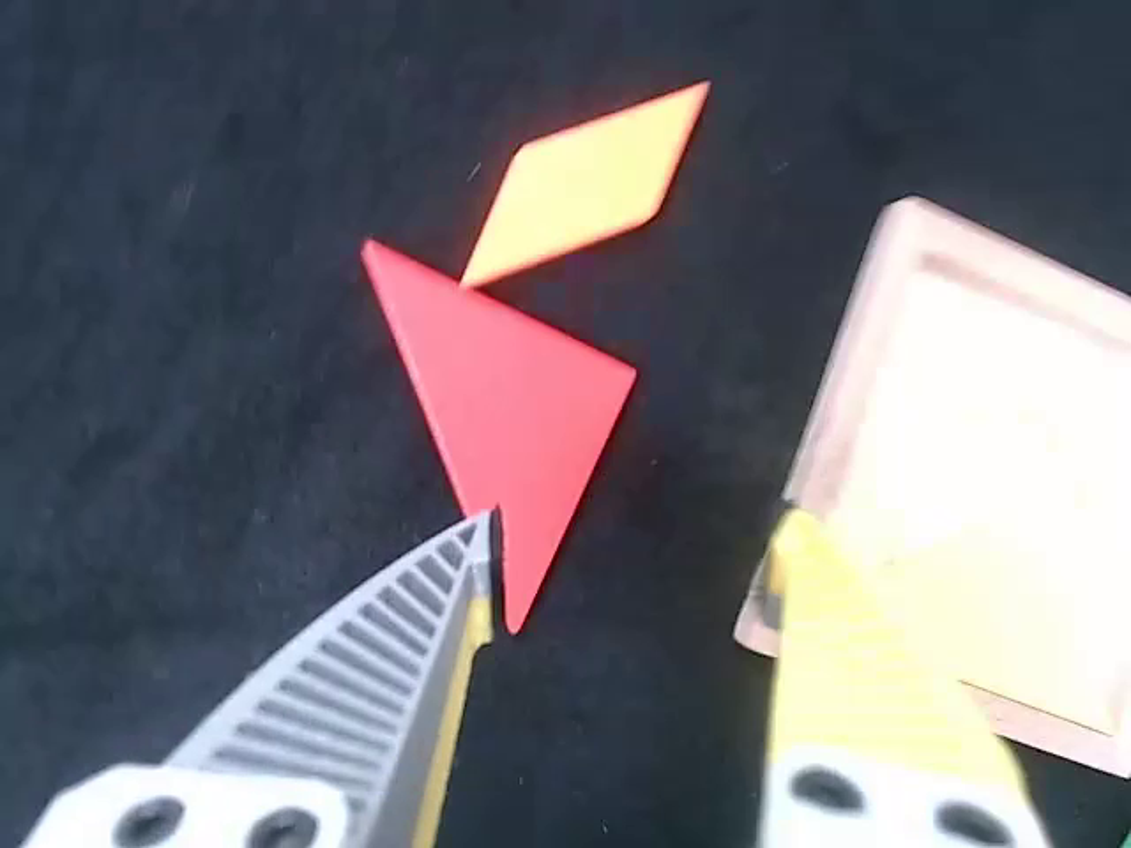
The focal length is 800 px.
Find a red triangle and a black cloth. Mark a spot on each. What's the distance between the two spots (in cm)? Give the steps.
Red triangle: at (520, 401), depth ≈ 19.6 cm
Black cloth: at (218, 458), depth ≈ 18.6 cm
Offset in the image plane ≈ 7.1 cm
Depth offset = 19.6 - 18.6 = 1.0 cm
Total distance = √(offset in the image plane² + depth offset²) = √(7.1² + 1.0²) = 7.2 cm
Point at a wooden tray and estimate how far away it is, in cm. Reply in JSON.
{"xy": [964, 458], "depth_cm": 21.4}
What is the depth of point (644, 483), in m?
0.202
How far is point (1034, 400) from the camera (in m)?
0.216
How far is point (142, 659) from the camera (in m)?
0.183
